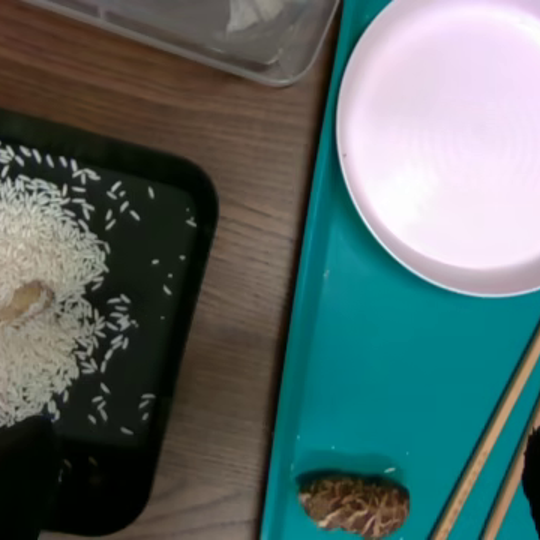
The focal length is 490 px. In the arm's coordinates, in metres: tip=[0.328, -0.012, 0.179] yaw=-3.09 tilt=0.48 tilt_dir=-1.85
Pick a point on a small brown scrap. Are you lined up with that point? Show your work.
Small brown scrap: at (357, 504)
Where the gripper would land: (237, 330)
Gap right in the image ~ 0.063 m
Gap up in the image ~ -0.092 m
Image right, in the arm's axes = (cos(yaw), sin(yaw)) = (cos(-3.09), sin(-3.09)) = (-0.999, -0.052)
Image up, in the arm's axes = (-sin(yaw), cos(yaw)) = (0.052, -0.999)
Move = gap right * image right + gap up * image up = 0.063 * (-0.999, -0.052) + (-0.092) * (0.052, -0.999) = (-0.068, 0.089) m
Target = tip + move = (0.328, -0.012) + (-0.068, 0.089) = (0.260, 0.077) m
Distance to move = sqrt((-0.068)**2 + 0.089**2) = 0.112 m
Lined up (within 0.02 m)? 0.112 >= 0.02, so no
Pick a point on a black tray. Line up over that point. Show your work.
Black tray: at (107, 474)
Where the gripper would land: (237, 330)
Gap right in the image ~ -0.070 m
Gap up in the image ~ -0.078 m
Image right, in the arm's axes = (cos(yaw), sin(yaw)) = (cos(-3.09), sin(-3.09)) = (-0.999, -0.052)
Image up, in the arm's axes = (-sin(yaw), cos(yaw)) = (0.052, -0.999)
Move = gap right * image right + gap up * image up = -0.070 * (-0.999, -0.052) + (-0.078) * (0.052, -0.999) = (0.066, 0.082) m
Target = tip + move = (0.328, -0.012) + (0.066, 0.082) = (0.394, 0.070) m
Distance to move = sqrt(0.066**2 + 0.082**2) = 0.105 m
Lined up already (within 0.02 m)? 0.105 >= 0.02, so no
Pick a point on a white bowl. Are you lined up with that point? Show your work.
White bowl: at (488, 114)
Where the gripper would land: (237, 330)
Gap right in the image ~ 0.149 m
Gap up in the image ~ 0.128 m
Image right, in the arm's axes = (cos(yaw), sin(yaw)) = (cos(-3.09), sin(-3.09)) = (-0.999, -0.052)
Image up, in the arm's axes = (-sin(yaw), cos(yaw)) = (0.052, -0.999)
Move = gap right * image right + gap up * image up = 0.149 * (-0.999, -0.052) + 0.128 * (0.052, -0.999) = (-0.142, -0.136) m
Target = tip + move = (0.328, -0.012) + (-0.142, -0.136) = (0.186, -0.148) m
Distance to move = sqrt((-0.142)**2 + (-0.136)**2) = 0.197 m
Lined up (within 0.02 m)? 0.197 >= 0.02, so no
